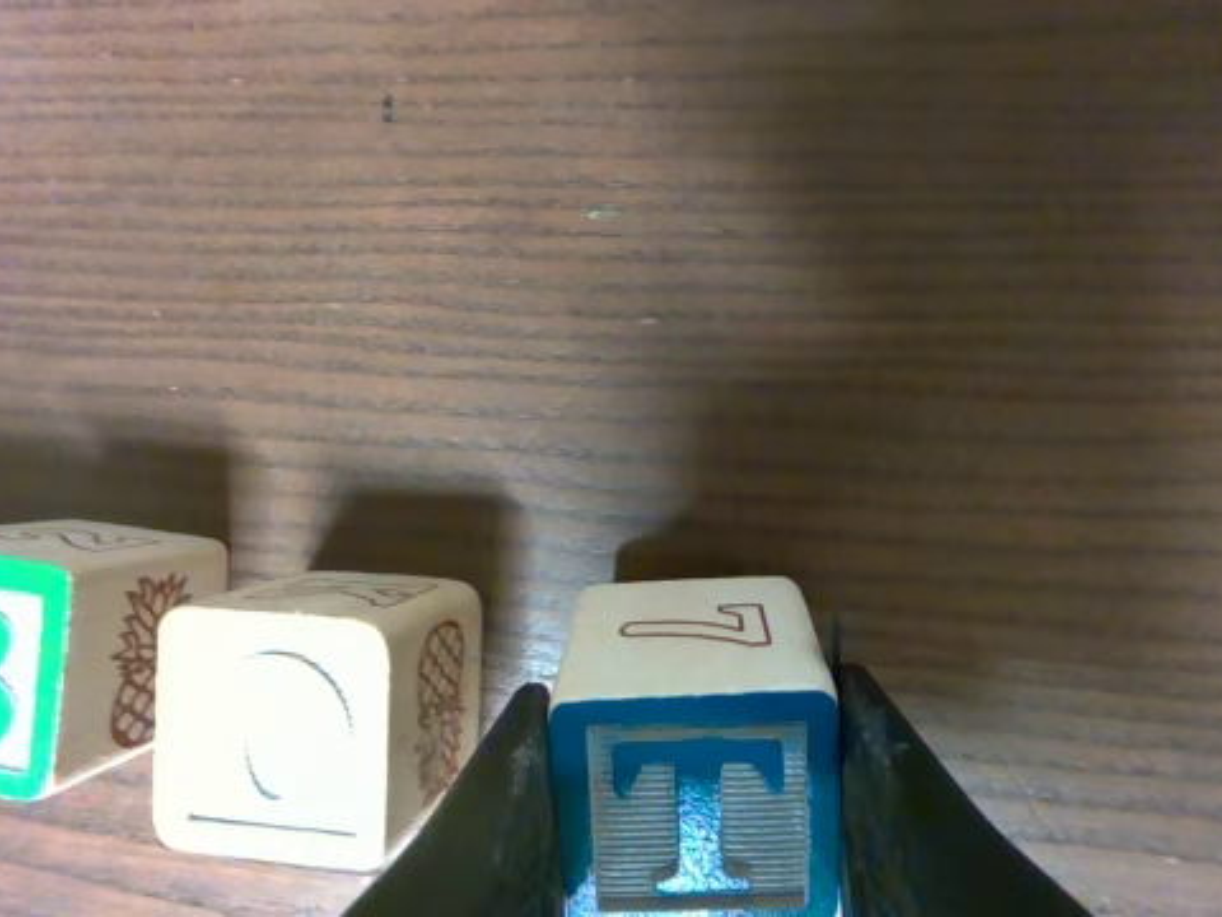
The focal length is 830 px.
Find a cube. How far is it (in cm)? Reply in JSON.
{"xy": [696, 714], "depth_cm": 8.1}
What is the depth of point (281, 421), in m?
0.129
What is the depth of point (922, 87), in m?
0.116
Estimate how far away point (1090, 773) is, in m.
0.113
